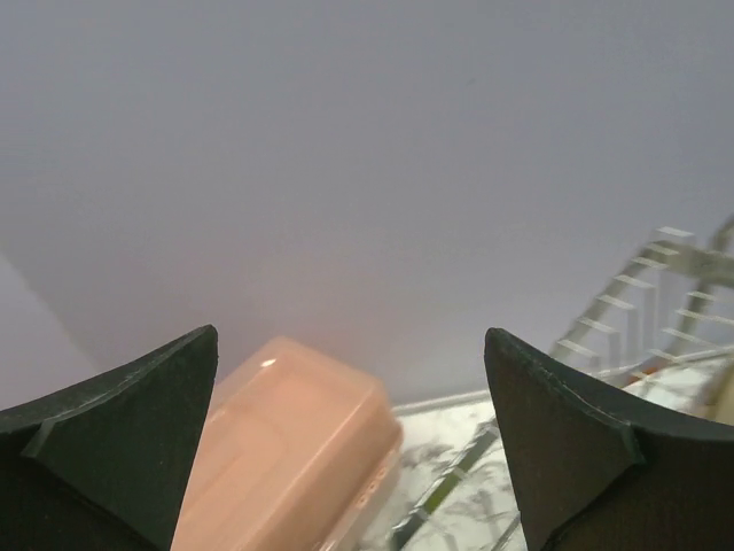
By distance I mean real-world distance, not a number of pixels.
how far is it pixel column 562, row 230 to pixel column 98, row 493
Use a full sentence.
The Euclidean distance from pixel column 562, row 230 to pixel column 98, row 493 measures 62 cm.
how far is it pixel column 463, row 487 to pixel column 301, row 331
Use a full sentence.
The Euclidean distance from pixel column 463, row 487 to pixel column 301, row 331 measures 32 cm.
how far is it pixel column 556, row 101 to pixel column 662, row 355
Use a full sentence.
The Euclidean distance from pixel column 556, row 101 to pixel column 662, row 355 measures 50 cm.
